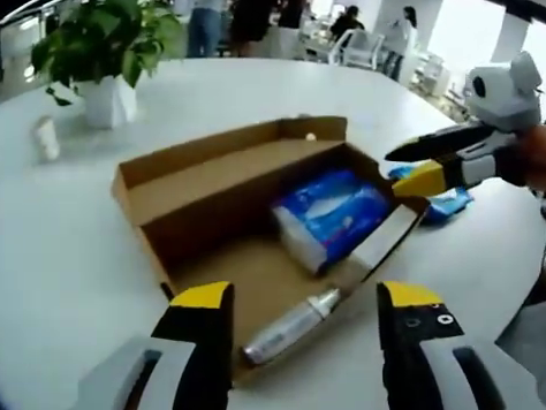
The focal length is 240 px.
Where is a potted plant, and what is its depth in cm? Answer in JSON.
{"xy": [134, 36], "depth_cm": 32.2}
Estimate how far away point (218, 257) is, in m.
0.26
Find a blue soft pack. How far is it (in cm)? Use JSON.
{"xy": [326, 217], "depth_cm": 27.1}
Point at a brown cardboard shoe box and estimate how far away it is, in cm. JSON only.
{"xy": [196, 199], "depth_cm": 21.3}
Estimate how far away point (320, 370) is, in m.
0.19
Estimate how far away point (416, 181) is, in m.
0.19
